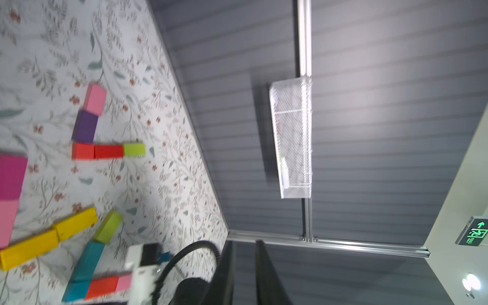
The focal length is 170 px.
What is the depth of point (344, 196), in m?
0.74
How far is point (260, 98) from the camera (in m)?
0.63
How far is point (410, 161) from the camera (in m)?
0.60
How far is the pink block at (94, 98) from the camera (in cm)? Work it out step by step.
Real size ~ 6.1 cm
Opposite edges: (91, 113), (98, 85)
Apparent size = sqrt((98 - 91)**2 + (113 - 85)**2) = 29 px
Distance from the camera = focal length * real size / apparent size = 170 * 6.1 / 29 = 35.8 cm
